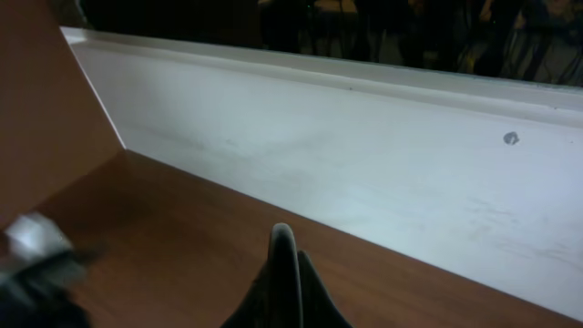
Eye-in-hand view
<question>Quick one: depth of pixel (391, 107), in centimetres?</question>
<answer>That's 46.6 cm.</answer>
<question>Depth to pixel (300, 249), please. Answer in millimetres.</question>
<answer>Roughly 677 mm.</answer>
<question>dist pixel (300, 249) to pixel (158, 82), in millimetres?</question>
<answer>~526 mm</answer>
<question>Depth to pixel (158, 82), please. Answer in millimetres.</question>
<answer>Pixel (158, 82) sits about 722 mm away.</answer>
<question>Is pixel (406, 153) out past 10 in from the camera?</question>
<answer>Yes.</answer>
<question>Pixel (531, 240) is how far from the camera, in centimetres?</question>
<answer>Pixel (531, 240) sits about 48.0 cm away.</answer>
